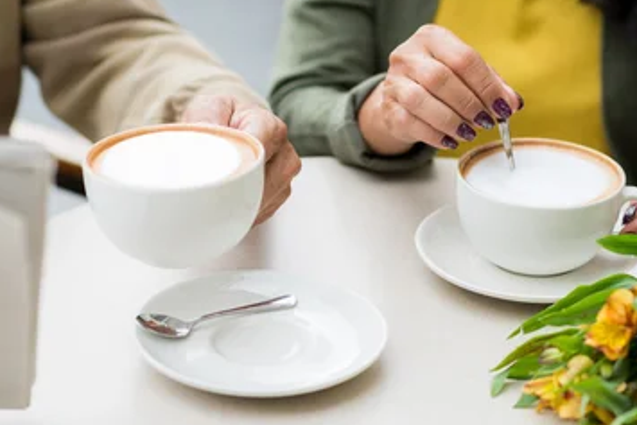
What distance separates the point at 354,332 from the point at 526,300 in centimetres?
14

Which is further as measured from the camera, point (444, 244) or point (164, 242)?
point (444, 244)

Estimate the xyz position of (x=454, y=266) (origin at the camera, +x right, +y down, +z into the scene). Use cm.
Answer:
(11, 4, 100)

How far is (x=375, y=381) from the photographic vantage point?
2.79ft

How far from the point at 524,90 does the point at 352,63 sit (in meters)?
0.21

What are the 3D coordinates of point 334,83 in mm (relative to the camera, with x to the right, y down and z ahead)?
(19, -153, 1433)

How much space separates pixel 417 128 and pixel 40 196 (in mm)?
489

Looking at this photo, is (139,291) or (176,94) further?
(176,94)

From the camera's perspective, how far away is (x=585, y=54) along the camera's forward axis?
1.41m

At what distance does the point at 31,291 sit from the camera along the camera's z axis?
723 mm

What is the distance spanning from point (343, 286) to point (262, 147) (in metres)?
0.14

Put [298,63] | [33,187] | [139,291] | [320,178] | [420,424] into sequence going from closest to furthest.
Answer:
[33,187] < [420,424] < [139,291] < [320,178] < [298,63]

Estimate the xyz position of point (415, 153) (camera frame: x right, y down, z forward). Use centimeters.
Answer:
(10, -6, 120)

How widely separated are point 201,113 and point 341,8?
435mm

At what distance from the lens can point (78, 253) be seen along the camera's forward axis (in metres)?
1.03

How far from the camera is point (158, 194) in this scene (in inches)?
32.6

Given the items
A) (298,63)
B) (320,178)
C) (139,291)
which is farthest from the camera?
(298,63)

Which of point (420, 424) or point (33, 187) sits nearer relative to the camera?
point (33, 187)

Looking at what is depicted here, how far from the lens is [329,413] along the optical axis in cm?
81

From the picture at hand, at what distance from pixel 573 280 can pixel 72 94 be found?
641 millimetres

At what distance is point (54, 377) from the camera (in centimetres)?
85

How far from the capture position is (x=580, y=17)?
1411 mm

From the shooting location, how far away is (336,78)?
144cm
